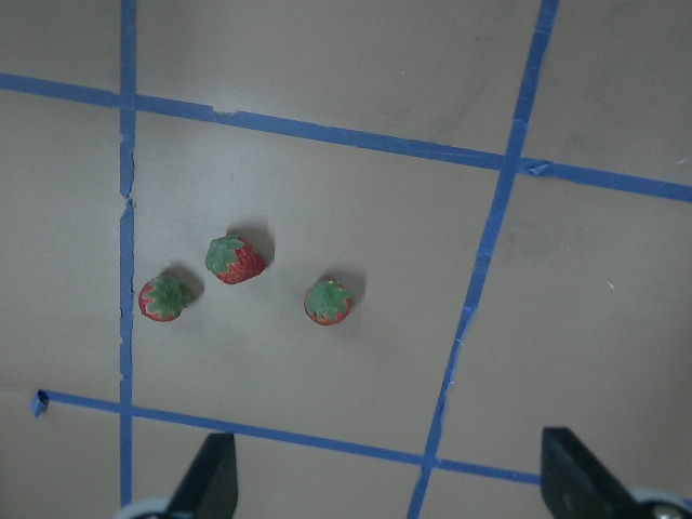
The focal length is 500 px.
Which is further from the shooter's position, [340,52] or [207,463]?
[340,52]

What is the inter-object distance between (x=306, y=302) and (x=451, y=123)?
0.146 metres

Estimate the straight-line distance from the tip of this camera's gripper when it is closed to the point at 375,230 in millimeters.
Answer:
190

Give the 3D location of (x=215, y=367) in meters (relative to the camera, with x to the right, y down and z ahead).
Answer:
(-0.100, 0.080, 0.379)

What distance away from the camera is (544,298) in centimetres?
34.4

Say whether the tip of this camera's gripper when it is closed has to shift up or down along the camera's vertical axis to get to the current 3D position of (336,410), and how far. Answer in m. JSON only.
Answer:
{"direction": "down", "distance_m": 0.057}

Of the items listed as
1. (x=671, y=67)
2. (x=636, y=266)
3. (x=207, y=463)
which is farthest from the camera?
(x=636, y=266)

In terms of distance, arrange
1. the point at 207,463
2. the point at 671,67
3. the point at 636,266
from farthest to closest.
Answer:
the point at 636,266, the point at 671,67, the point at 207,463

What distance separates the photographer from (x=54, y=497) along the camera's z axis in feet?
1.432

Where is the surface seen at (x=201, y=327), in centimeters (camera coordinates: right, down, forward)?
(-10.7, 4.8, 36.8)

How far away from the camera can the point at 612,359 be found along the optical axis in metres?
0.356

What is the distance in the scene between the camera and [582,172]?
312 millimetres

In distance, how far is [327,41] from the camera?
0.968 ft

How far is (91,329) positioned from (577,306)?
1.149ft

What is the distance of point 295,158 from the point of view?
0.320 m

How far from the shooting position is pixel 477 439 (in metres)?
0.387

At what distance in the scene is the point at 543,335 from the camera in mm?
353

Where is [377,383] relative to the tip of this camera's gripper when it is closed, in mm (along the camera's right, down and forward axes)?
(10, 33, 215)

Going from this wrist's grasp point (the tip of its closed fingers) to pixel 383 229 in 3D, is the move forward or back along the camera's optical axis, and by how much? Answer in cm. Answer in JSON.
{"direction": "forward", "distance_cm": 17.3}

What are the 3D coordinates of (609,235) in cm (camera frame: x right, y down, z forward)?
(16.9, -1.7, 32.5)

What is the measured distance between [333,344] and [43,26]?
274 millimetres

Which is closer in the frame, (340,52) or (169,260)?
(340,52)

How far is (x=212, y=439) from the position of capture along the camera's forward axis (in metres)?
0.140

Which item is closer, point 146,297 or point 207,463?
point 207,463

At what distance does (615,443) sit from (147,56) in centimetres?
42.6

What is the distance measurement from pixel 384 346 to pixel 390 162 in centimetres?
13.3

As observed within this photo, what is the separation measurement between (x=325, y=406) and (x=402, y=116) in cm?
22.0
